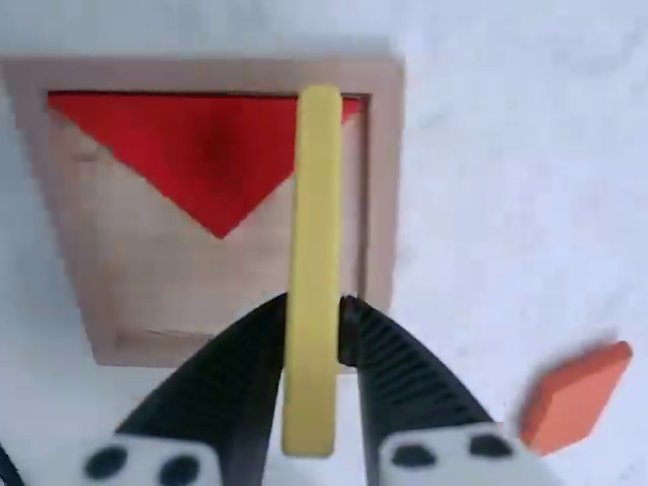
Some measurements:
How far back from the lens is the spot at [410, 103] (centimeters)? about 15.5 cm
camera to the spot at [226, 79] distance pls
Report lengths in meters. about 0.144 m
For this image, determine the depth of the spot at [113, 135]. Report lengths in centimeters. about 15.3 cm
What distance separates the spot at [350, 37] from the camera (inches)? about 5.7 in
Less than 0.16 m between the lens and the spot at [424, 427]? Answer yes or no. yes
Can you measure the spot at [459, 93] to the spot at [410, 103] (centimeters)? about 1.6 cm
